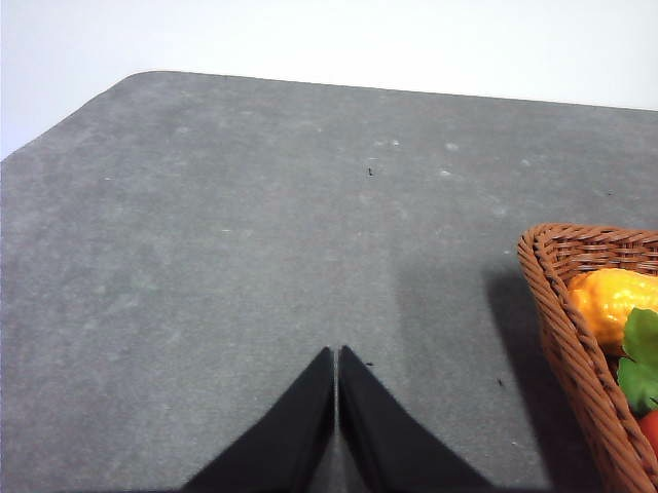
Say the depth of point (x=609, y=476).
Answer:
Relative to the camera, point (x=609, y=476) sits at a depth of 19.1 cm.
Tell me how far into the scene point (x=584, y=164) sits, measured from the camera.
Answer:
The estimated depth of point (x=584, y=164) from the camera is 53.1 cm.
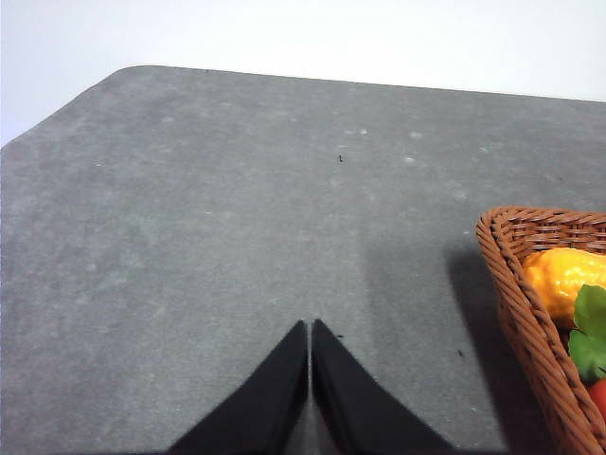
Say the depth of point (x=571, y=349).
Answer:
Relative to the camera, point (x=571, y=349) sits at a depth of 21.6 cm.
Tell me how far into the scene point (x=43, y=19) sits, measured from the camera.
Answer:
The estimated depth of point (x=43, y=19) from the camera is 66.6 cm.
